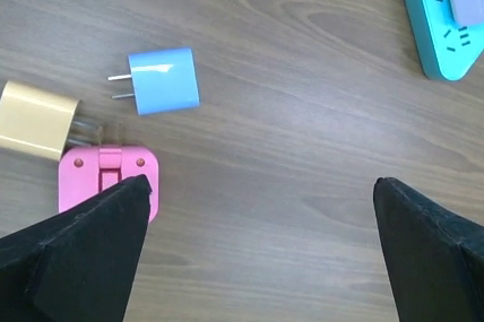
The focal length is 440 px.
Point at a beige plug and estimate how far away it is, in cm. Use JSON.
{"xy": [33, 123], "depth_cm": 27.1}
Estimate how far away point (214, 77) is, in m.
0.33
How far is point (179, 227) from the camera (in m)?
0.34
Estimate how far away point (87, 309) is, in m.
0.10
